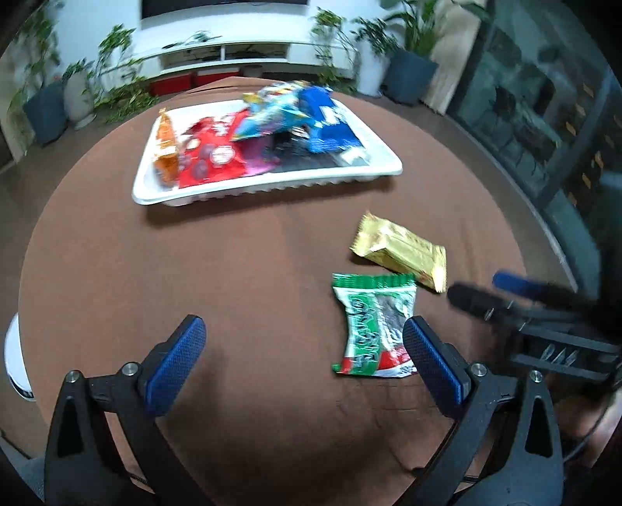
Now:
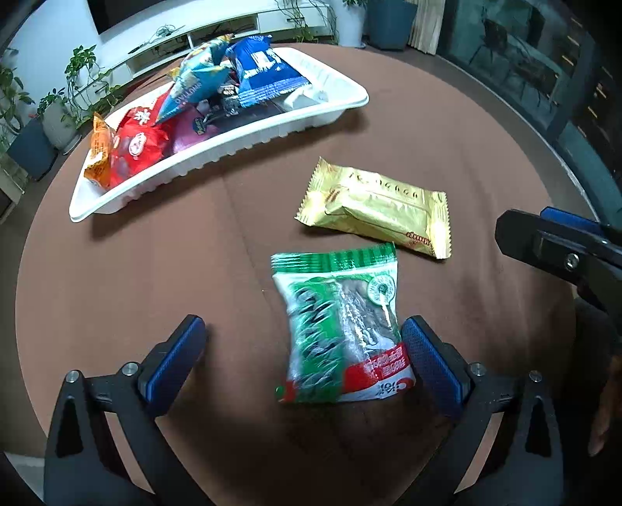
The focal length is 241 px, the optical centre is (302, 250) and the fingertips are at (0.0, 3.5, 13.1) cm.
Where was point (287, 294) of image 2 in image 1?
[344, 301]
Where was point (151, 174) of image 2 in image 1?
[232, 186]
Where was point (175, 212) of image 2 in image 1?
[243, 222]
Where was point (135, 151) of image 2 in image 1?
[218, 161]
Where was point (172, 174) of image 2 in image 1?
[243, 190]
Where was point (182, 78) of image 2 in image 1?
[271, 111]
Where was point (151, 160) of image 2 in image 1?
[234, 173]
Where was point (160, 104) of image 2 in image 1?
[238, 124]
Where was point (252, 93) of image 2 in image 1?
[319, 142]
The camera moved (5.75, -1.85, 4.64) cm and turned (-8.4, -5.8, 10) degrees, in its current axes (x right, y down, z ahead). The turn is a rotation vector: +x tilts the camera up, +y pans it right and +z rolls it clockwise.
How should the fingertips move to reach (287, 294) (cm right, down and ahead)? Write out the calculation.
In image 1: (344, 301)
Lens distortion: small
With the camera's turn undone = (344, 301) rotated by (8.4, 5.8, -10) degrees = (374, 256)
Shift in x = 374 - 287 = 87 px
Pixels from centre = 374 - 302 = 72 px
Depth = (focal length * move right - pixels from centre * move ahead) / shift = (241 * 5.75 - 72 * 4.64) / 87 = (1385.75 - 334.08) / 87 = 1051.67 / 87 = 12.1 cm
Right of the camera = (x - centre x) * depth / focal length = (287 - 302) * 12.1 / 241 = -0.8 cm
Down from the camera = (y - centre y) * depth / focal length = (294 - 250) * 12.1 / 241 = 2.2 cm
Offset = (right, down, depth) - fingertips = (-0.8, 2.2, 12.1) - (0.0, 3.5, 13.1) = (-0.8, -1.3, -1.0) cm
Would closing now pinch that exact spot? maybe
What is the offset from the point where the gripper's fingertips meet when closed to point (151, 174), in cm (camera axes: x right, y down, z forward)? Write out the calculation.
In image 1: (232, 186)
Lens distortion: too large to triangulate
Depth by eye ~ 14.2 cm
Right of the camera ~ -10.8 cm
Down from the camera ~ -5.4 cm
Offset = (right, down, depth) - fingertips = (-10.8, -5.4, 14.2) - (0.0, 3.5, 13.1) = (-10.8, -8.9, 1.1) cm
Would closing now pinch that exact spot? no
